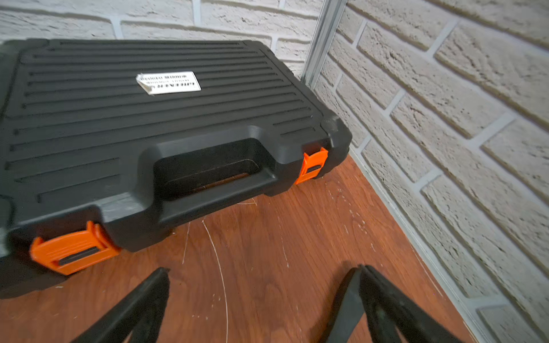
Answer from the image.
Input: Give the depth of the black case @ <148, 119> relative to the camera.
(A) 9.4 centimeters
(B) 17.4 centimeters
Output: B
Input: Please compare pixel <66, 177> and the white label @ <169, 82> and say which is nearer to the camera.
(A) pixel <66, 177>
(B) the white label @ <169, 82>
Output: A
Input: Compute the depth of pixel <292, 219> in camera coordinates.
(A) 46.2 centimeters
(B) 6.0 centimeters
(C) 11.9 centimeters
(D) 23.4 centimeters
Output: D
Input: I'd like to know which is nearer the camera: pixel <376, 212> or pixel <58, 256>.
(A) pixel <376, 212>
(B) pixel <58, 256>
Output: B
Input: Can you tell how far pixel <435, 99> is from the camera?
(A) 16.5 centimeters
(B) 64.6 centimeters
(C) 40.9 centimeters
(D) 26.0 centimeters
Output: D
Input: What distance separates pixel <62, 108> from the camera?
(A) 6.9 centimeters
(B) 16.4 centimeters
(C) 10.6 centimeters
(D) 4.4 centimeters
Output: B
